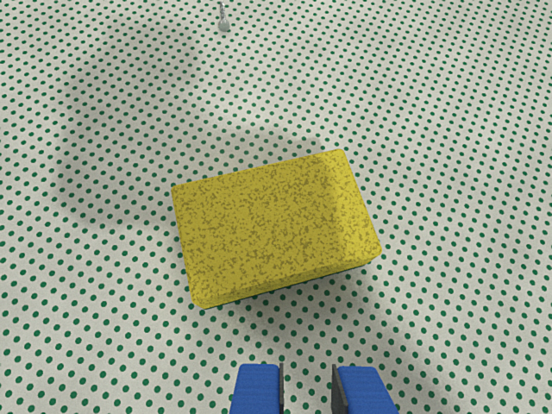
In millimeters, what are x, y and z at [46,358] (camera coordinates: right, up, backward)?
(-136, -89, -206)

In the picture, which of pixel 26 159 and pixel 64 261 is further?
pixel 26 159

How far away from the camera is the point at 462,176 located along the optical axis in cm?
26.3

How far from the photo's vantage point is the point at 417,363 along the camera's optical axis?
0.705ft

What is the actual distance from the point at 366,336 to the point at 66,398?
180 mm

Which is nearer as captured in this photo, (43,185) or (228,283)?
(228,283)

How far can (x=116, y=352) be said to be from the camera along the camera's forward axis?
0.209 meters

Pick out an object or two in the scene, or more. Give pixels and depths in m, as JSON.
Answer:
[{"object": "sponge", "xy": [272, 228], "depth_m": 0.204}, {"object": "bolt", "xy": [223, 21], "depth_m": 0.293}]

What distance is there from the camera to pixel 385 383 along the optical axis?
21.0cm

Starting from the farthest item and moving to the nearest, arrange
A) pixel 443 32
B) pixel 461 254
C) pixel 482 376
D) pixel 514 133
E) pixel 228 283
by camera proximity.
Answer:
pixel 443 32, pixel 514 133, pixel 461 254, pixel 482 376, pixel 228 283

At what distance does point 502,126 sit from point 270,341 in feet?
0.812

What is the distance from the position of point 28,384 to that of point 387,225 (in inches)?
9.57

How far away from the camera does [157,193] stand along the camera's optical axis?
0.807 feet

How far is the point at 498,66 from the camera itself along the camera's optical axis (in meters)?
0.304

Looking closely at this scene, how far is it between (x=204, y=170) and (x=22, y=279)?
0.135 meters

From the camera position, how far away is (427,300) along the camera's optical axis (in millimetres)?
229

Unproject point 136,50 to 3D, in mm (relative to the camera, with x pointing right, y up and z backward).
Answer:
(-116, 130, -290)

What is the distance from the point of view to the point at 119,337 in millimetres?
212
